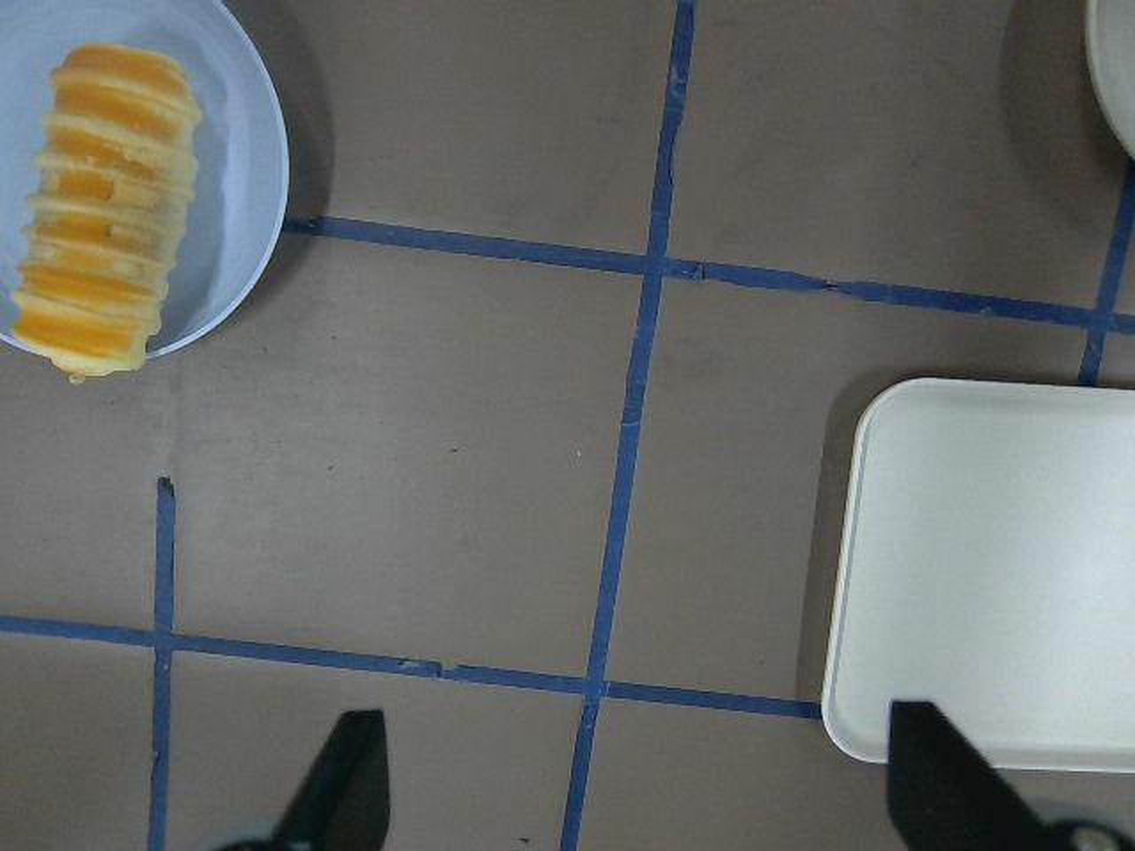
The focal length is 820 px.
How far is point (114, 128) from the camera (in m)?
0.369
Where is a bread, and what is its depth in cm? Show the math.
Position in the image: (116, 163)
Edges: (81, 379), (134, 48)
Size in the image = sqrt((134 - 81)^2 + (379 - 48)^2) = 335 px
Actual size ≈ 15.5 cm
Depth = focal length * actual size / size in the image = 820 * 15.5 / 335 = 37.9 cm
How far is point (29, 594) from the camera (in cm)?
46.1
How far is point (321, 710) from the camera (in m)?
0.474
